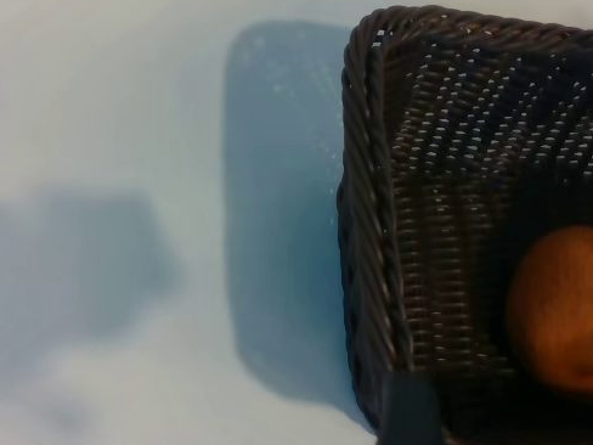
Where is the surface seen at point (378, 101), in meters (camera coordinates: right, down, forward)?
(0.025, -0.037, 0.192)

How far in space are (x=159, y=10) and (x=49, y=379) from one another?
5.82 inches

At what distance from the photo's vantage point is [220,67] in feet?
0.838

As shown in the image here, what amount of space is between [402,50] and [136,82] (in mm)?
104

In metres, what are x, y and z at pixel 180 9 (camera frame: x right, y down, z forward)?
(-0.048, -0.088, 0.259)

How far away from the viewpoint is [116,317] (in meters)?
0.217

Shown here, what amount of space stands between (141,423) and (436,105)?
150 mm

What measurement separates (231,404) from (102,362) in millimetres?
45

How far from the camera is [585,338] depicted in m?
0.205

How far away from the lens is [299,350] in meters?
0.227

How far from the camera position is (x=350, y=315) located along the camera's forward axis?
22.4cm

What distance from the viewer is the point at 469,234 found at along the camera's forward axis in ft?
0.806

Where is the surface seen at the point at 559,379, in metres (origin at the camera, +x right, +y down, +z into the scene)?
(0.089, 0.053, 0.213)

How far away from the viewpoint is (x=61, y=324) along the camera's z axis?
0.212m

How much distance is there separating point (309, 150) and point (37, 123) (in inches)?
4.02

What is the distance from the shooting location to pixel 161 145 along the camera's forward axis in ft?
0.786

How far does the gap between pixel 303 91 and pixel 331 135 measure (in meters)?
0.022

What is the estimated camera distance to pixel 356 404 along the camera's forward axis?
224mm
